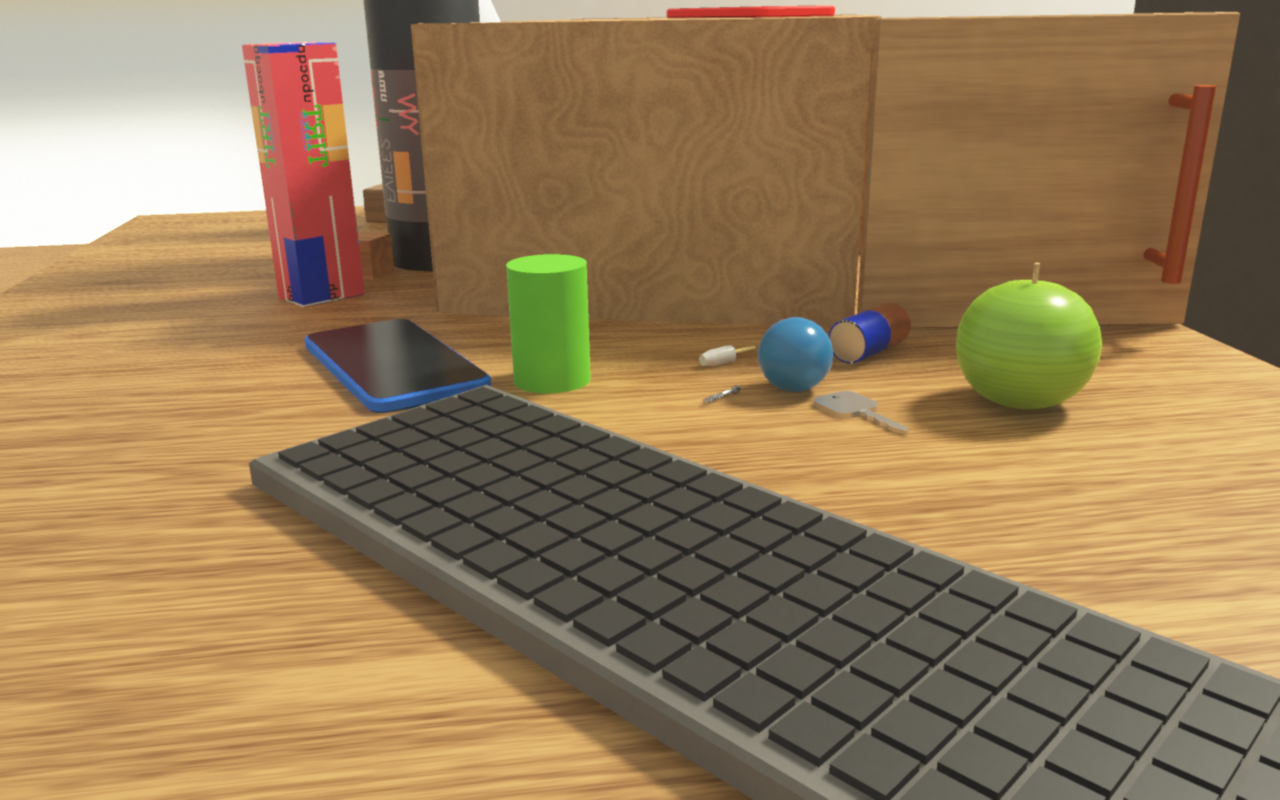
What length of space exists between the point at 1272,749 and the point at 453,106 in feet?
1.826

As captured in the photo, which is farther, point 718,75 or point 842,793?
point 718,75

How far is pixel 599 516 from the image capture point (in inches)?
14.91

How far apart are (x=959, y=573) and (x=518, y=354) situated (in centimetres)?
28.6

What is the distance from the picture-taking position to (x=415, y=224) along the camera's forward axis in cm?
80.8

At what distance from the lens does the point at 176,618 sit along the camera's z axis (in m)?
0.349

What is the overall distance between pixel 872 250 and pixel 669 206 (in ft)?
0.428

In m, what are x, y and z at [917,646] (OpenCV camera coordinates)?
(0.082, 0.072, 0.298)

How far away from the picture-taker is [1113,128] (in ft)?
1.976

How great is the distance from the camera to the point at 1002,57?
0.588m

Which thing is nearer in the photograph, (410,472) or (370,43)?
(410,472)

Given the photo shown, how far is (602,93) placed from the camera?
2.071 ft

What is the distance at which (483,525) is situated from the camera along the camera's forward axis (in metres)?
0.373

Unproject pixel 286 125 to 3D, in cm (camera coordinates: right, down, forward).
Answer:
(-23.7, -18.4, 68.1)

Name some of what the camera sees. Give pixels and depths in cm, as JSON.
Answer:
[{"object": "phone", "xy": [394, 364], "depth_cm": 57.6}, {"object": "keyboard", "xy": [775, 620], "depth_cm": 31.2}]

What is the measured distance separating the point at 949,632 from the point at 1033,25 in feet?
1.373

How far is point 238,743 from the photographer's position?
0.946ft

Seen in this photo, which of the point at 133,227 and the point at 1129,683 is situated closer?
the point at 1129,683
